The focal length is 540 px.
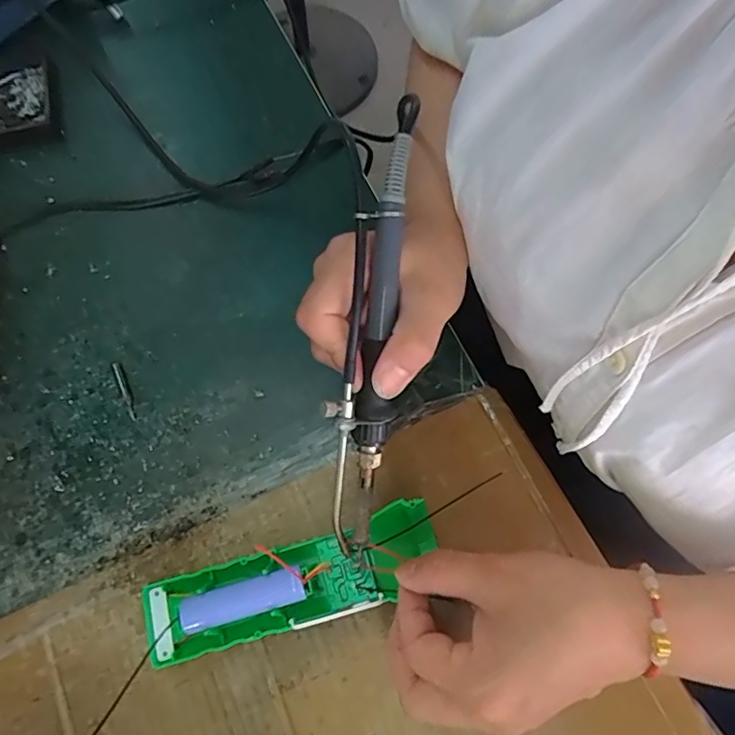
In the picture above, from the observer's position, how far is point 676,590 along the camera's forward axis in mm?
228

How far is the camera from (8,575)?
12.01 inches

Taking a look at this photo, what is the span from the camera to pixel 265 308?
36.0cm

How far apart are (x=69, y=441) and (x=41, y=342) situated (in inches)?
2.75

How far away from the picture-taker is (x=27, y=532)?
31.4 cm

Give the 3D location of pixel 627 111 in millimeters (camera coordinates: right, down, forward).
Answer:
(94, -92, 193)

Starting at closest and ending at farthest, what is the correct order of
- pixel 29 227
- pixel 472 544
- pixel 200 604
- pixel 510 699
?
pixel 510 699 < pixel 200 604 < pixel 472 544 < pixel 29 227

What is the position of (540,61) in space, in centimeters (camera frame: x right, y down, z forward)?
(6.9, -12.3, 21.5)

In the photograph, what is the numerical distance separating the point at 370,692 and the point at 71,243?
0.341 meters

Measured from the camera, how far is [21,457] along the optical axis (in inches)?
12.86

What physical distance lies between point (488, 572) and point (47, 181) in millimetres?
381

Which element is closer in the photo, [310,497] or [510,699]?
[510,699]

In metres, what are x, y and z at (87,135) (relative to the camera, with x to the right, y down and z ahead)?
(-0.201, -0.166, 0.383)

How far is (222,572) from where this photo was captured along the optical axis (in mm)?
291

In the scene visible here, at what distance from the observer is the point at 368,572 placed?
280 millimetres

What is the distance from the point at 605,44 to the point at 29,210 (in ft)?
1.193

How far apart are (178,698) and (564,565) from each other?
21.2 centimetres

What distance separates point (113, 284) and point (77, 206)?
0.208 feet

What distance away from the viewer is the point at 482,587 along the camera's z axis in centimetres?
23.8

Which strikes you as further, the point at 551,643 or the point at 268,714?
the point at 268,714

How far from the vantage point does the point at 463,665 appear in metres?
0.224

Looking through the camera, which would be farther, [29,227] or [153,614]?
[29,227]

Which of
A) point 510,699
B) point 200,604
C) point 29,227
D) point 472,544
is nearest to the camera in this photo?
point 510,699
